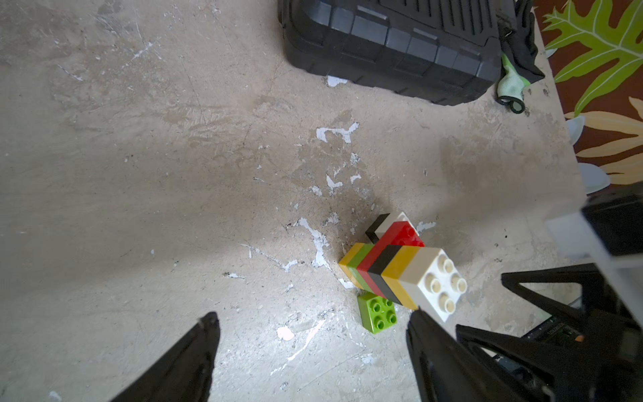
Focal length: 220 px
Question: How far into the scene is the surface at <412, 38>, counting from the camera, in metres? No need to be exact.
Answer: 0.23 m.

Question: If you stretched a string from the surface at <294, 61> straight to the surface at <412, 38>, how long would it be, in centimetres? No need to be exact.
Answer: 12 cm.

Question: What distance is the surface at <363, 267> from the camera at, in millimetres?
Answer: 203 mm.

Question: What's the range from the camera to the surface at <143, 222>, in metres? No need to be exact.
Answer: 0.19 m.

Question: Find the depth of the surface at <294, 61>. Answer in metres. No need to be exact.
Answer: 0.25 m.

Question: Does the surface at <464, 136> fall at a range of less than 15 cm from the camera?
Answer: No.

